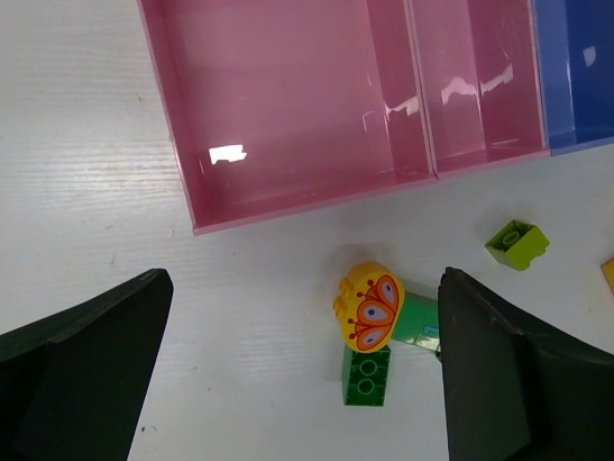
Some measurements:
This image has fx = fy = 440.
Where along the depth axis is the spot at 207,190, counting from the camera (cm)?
It's about 32.4 cm away.

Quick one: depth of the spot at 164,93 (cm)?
Somewhere near 25.0 cm.

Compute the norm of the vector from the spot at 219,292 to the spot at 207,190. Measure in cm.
7.9 cm

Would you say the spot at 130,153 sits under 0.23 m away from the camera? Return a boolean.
false

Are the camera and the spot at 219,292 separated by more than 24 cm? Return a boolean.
true

